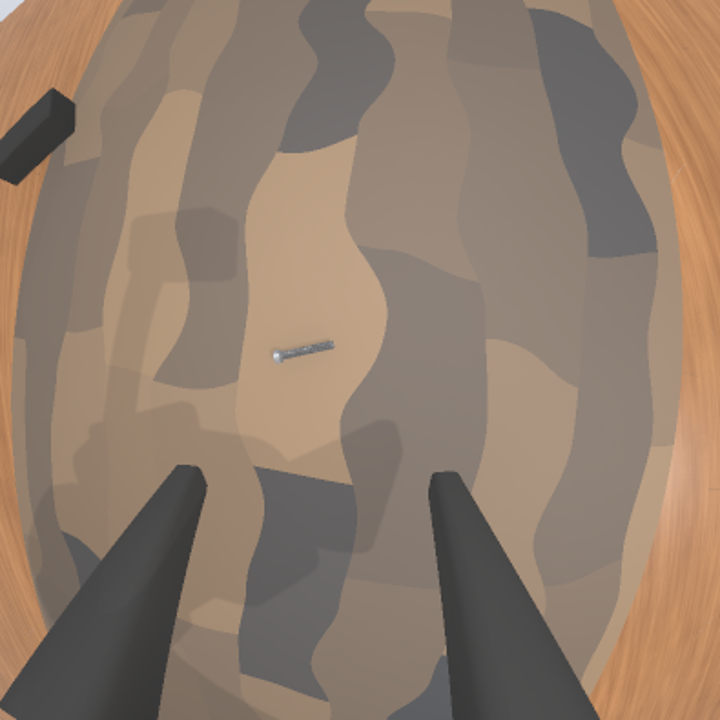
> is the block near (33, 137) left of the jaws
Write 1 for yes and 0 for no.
1
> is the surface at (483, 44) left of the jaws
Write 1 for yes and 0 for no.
0
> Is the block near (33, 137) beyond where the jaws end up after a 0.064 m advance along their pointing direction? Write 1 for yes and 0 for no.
1
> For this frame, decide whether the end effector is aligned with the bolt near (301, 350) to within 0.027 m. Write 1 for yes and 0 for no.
1
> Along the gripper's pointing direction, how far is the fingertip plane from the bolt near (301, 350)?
45 mm
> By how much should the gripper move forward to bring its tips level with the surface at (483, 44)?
111 mm
